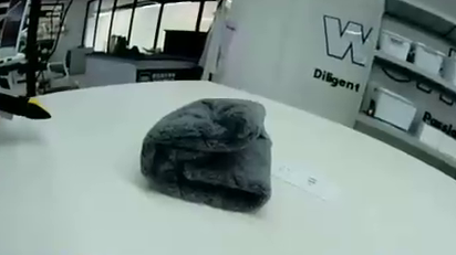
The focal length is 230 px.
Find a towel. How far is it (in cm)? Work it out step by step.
Location: (210, 151)
Edge pixels: (204, 204), (207, 99)
Size in the image = √((207 - 204)² + (204 - 99)²) = 105 px
True size ≈ 12.1 cm
Distance from the camera = focal length × true size / size in the image = 230 × 12.1 / 105 = 26.5 cm
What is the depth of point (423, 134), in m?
1.453
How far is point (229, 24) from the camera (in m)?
2.333
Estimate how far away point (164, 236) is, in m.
0.190
